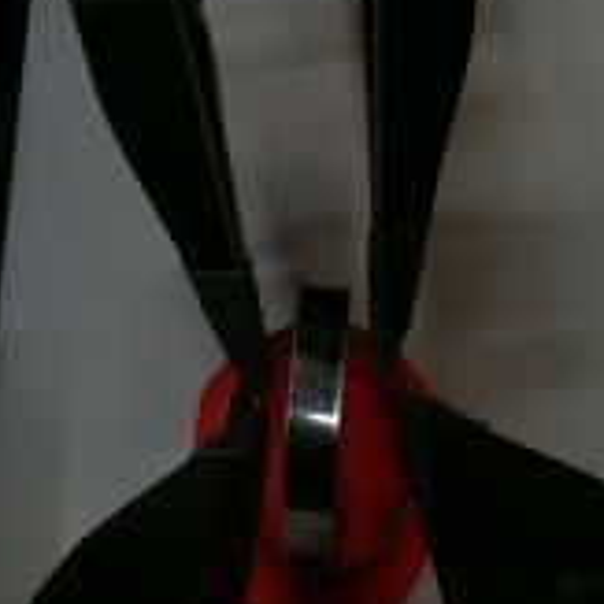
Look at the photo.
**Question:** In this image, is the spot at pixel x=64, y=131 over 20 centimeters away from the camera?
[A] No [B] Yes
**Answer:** [B] Yes

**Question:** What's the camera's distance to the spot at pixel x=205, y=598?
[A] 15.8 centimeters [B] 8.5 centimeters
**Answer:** [B] 8.5 centimeters

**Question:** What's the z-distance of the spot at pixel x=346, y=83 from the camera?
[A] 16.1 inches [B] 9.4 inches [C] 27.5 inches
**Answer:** [B] 9.4 inches

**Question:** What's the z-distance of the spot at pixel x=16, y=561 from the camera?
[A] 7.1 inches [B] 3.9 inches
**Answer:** [A] 7.1 inches

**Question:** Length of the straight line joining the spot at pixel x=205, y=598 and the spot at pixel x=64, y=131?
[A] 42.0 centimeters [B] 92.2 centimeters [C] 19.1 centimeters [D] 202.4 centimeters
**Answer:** [C] 19.1 centimeters

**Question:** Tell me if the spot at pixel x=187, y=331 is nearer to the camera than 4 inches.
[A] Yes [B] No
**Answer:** [B] No

